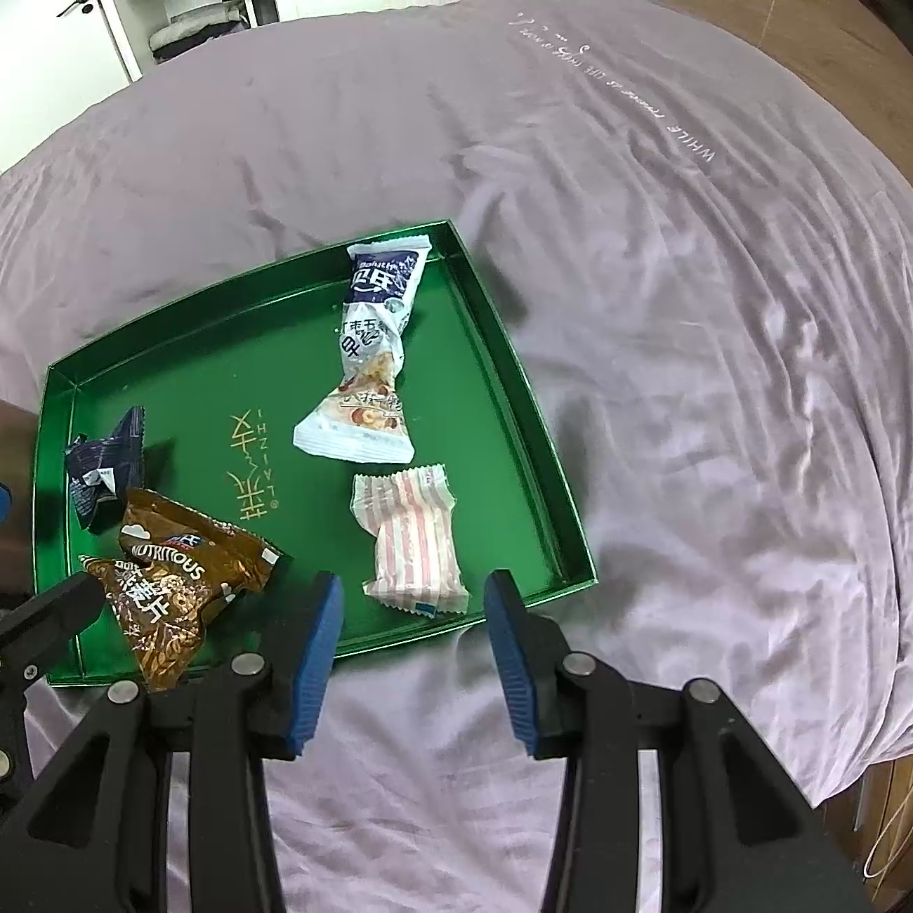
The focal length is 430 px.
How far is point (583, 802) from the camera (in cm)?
4.3
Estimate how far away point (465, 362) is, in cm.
23.4
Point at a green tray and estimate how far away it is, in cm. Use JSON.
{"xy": [496, 338], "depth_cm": 21.5}
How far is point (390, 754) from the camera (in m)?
0.166
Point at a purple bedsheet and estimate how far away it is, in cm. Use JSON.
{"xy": [707, 352], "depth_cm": 22.1}
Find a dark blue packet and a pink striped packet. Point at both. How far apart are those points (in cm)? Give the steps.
Dark blue packet: at (107, 464), depth ~ 19.3 cm
Pink striped packet: at (416, 541), depth ~ 18.5 cm
Offset across the image ~ 17.2 cm
Depth offset = 19.3 - 18.5 = 0.8 cm
Distance = sqrt(offset across the image**2 + depth offset**2) = sqrt(17.2**2 + 0.8**2) = 17.2 cm
